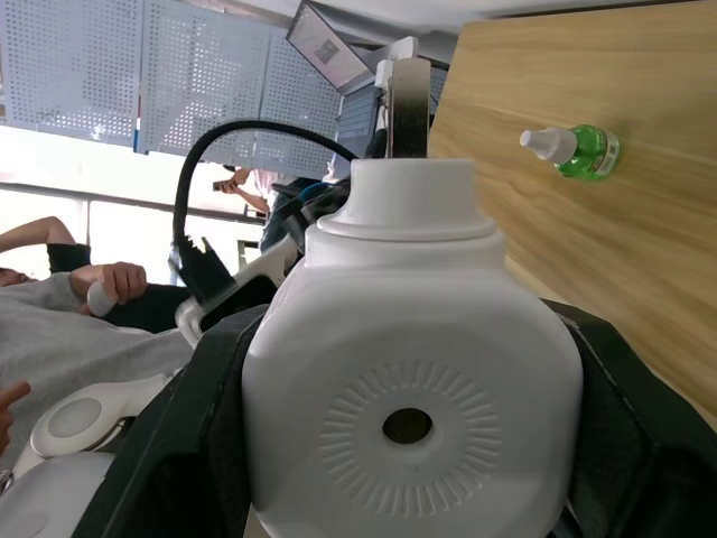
**Need the farther of the point at [408, 400] and the spare bottle at [574, 149] from the camera.**
Between the spare bottle at [574, 149] and the point at [408, 400], the one that lies farther from the camera is the spare bottle at [574, 149].

**How far is the point at [523, 239] from me, looking through this camera?**
Judging by eye, the point at [523, 239] is 17.5 inches from the camera.

**For the point at [511, 204] and the point at [575, 321], which is farther from the camera?**
Between the point at [575, 321] and the point at [511, 204], the one that lies farther from the camera is the point at [511, 204].

**Guess how far the point at [528, 382] is from the lens.**
From the lens, the point at [528, 382] is about 2.7 inches away.

**Looking at this photo, what's the depth of the point at [397, 279]?**
The estimated depth of the point at [397, 279] from the camera is 2.7 inches.

